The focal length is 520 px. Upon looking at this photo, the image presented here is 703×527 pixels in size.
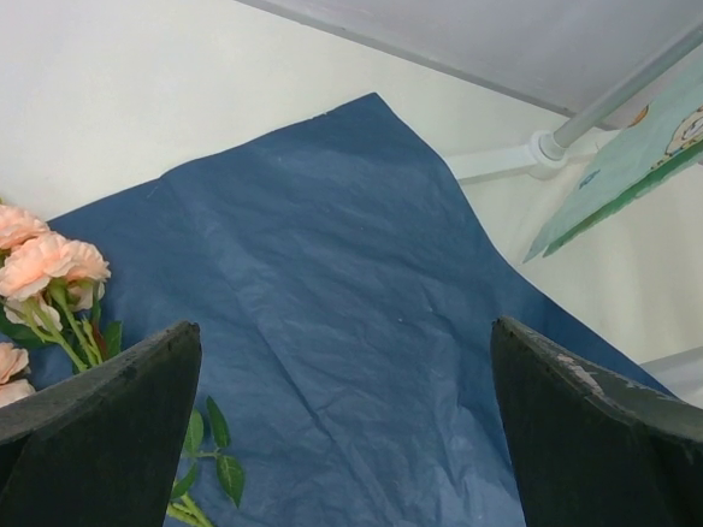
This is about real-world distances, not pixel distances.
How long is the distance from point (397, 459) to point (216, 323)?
0.634ft

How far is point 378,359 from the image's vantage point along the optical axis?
474 millimetres

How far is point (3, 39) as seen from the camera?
489mm

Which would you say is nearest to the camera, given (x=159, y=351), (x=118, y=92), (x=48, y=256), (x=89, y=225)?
(x=159, y=351)

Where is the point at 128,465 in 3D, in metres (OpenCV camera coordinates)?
(-0.043, 0.039, 0.099)

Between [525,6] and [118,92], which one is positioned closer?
[118,92]

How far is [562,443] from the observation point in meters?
0.099

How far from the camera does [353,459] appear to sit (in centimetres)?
43.1

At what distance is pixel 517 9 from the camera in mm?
611

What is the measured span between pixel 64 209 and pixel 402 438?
35.1 cm

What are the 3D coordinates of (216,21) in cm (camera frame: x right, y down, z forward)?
(-15.2, -27.2, 58.2)

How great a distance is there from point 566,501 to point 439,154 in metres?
0.541

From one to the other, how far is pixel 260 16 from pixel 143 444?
0.600 meters

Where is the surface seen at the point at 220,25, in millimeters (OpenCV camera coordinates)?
(-147, -266, 581)

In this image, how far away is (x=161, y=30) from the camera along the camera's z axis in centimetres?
55.2

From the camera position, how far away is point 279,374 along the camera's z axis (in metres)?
0.440

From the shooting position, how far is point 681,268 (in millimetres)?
660

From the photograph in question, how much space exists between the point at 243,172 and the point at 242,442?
252 millimetres

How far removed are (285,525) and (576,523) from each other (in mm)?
350

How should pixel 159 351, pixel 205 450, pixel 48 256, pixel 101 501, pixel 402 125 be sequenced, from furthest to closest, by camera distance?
pixel 402 125
pixel 205 450
pixel 48 256
pixel 159 351
pixel 101 501

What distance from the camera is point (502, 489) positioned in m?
0.452

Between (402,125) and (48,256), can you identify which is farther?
(402,125)

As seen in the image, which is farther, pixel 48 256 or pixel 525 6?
pixel 525 6
